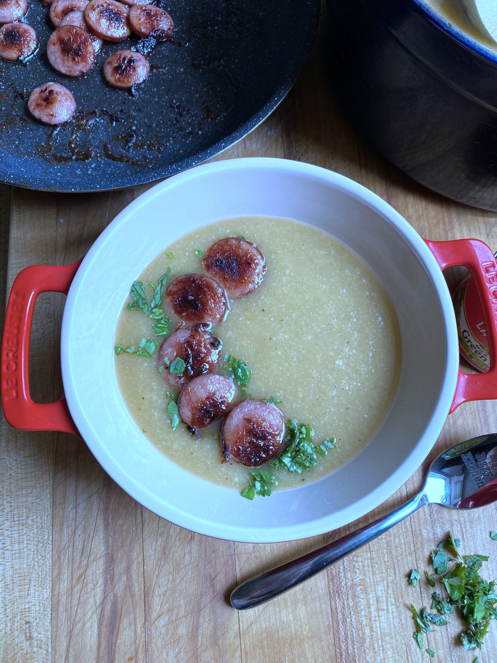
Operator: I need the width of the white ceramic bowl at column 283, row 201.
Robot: Approx. 17.6 cm.
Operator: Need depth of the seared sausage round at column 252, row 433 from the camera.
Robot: Approx. 30.1 cm.
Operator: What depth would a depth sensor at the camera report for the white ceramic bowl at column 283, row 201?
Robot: Approx. 32.3 cm.
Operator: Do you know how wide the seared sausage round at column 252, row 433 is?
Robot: Approx. 2.8 cm.
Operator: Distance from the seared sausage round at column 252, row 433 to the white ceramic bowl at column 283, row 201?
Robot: Approx. 11.1 cm.
